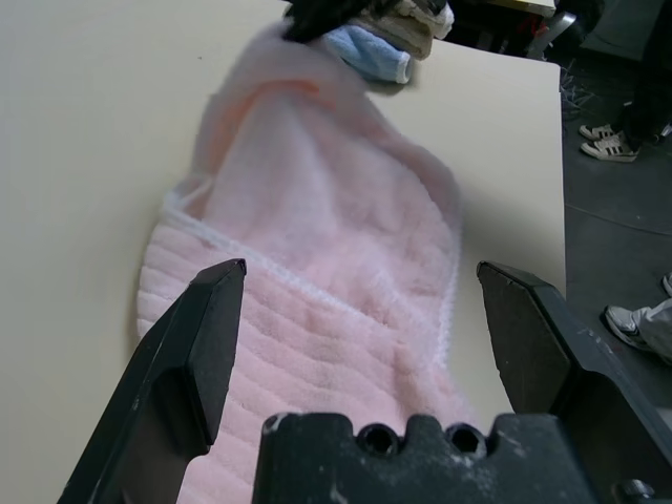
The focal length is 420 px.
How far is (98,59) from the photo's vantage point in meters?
0.45

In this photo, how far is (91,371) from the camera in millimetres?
204

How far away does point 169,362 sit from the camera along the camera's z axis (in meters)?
0.08

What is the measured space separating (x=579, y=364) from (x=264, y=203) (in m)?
0.24

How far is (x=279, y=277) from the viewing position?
0.24 m

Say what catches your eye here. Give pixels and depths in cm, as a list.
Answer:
- light blue cloth [366,53]: 47.5 cm

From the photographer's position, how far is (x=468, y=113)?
1.492 ft

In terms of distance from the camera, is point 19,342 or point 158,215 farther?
point 158,215

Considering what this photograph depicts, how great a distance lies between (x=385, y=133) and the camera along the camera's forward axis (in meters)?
0.35

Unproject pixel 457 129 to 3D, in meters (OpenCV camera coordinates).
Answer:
(0.130, -0.129, 0.425)

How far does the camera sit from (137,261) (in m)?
0.26

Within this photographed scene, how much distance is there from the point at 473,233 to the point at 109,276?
24.6cm

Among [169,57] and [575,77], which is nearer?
[169,57]

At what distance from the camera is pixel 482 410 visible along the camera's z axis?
210 millimetres

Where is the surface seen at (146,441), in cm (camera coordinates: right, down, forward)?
(-3.1, 3.2, 7.1)

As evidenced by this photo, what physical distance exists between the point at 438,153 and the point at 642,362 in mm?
1182

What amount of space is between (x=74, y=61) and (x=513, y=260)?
18.95 inches

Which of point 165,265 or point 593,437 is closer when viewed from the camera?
point 593,437
